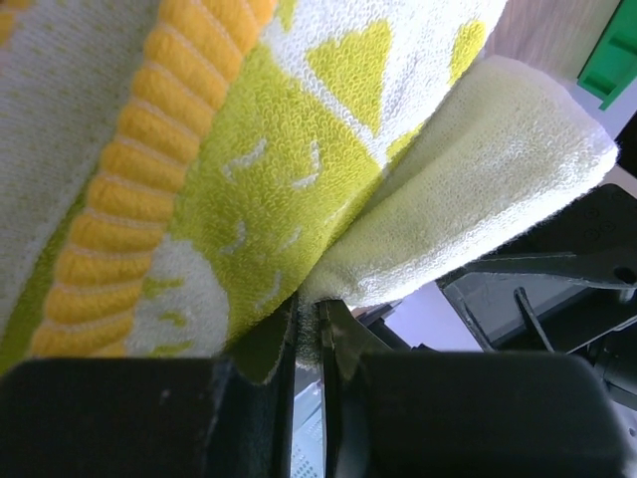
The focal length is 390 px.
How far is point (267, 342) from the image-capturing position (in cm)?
8.6

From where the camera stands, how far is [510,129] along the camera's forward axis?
128mm

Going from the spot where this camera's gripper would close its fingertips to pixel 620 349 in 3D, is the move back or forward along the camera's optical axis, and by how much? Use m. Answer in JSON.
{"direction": "forward", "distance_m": 0.078}

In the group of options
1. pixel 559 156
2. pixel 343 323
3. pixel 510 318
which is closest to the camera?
pixel 343 323

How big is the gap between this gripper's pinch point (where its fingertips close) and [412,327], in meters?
0.717

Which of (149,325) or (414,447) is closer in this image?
(414,447)

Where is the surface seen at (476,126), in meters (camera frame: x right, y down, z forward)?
(0.052, -0.038, 0.130)

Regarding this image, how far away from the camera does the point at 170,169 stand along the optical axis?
2.88 inches

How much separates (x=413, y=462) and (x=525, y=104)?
0.424 feet

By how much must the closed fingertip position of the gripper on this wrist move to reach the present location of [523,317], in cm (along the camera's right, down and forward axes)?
(9.5, 1.6, 2.5)

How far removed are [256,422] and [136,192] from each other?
46mm

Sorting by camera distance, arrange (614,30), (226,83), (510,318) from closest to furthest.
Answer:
(226,83), (510,318), (614,30)

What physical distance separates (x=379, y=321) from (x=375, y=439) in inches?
21.05

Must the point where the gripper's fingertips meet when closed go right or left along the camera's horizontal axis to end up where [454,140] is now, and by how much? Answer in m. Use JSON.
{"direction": "right", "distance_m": 0.049}

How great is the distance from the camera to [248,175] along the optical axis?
0.087m

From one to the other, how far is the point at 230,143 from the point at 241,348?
0.044m

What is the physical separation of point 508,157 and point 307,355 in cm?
9.5

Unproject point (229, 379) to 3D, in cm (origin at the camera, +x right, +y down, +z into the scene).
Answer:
(-0.8, 1.2, 3.3)

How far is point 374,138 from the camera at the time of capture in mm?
105

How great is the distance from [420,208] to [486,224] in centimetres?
2.3

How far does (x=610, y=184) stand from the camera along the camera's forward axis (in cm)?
20.1

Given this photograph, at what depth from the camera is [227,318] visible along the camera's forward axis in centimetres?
10.5

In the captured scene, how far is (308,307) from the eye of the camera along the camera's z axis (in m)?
0.131

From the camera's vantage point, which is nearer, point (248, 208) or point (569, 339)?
point (248, 208)

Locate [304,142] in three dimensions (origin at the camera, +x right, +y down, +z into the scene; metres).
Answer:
(-0.004, -0.023, 0.091)

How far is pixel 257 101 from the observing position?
0.079m

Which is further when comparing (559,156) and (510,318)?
(510,318)
